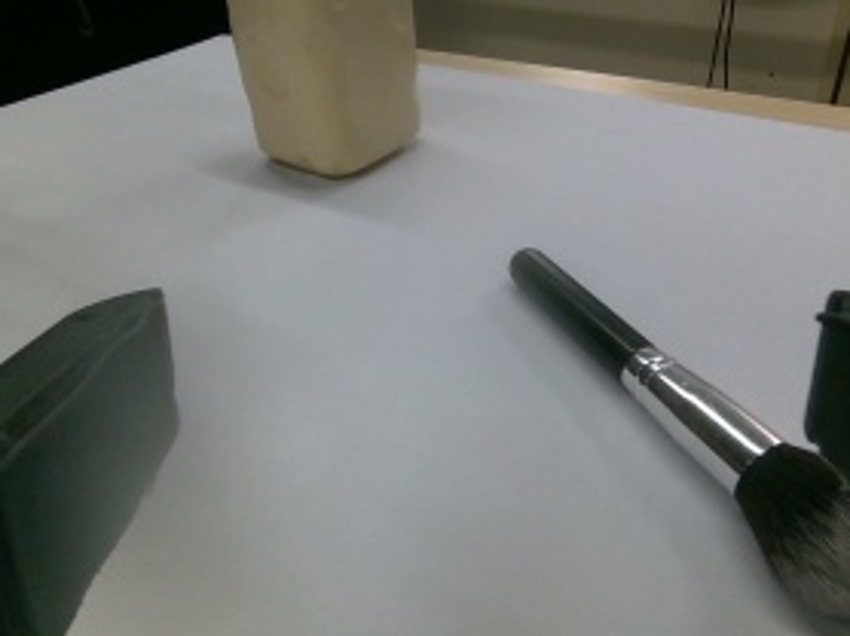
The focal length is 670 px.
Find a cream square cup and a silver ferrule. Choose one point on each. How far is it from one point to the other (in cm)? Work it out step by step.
Cream square cup: pixel (319, 1), depth ≈ 31.8 cm
Silver ferrule: pixel (726, 438), depth ≈ 18.2 cm
Gap in the image plane ≈ 22.0 cm
Depth gap = 31.8 - 18.2 = 13.6 cm
Total distance = √(gap in the image plane² + depth gap²) = √(22.0² + 13.6²) = 25.9 cm
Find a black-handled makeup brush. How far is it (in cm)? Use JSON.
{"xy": [842, 564], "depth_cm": 14.7}
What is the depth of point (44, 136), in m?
0.476
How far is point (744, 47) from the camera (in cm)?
137.2
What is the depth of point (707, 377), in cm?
22.4
